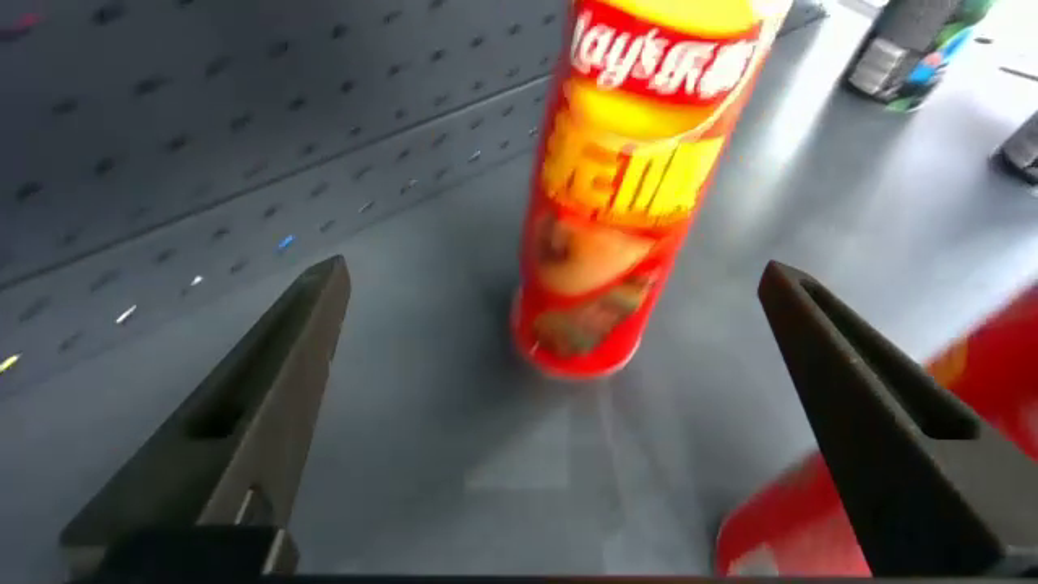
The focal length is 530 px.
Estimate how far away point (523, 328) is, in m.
0.244
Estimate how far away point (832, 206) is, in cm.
34.7
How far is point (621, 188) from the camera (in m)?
0.166
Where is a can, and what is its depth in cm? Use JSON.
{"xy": [654, 80], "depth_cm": 14.0}
